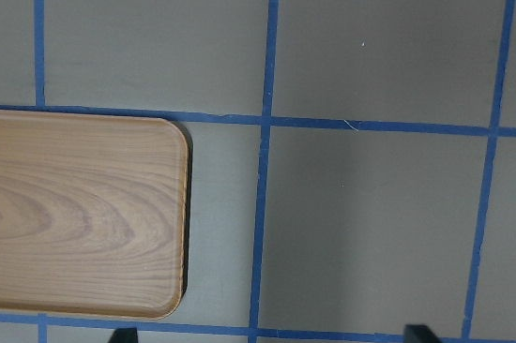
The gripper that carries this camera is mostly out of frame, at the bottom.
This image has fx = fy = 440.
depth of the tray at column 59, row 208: 48.7 cm
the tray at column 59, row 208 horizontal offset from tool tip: left 21.0 cm
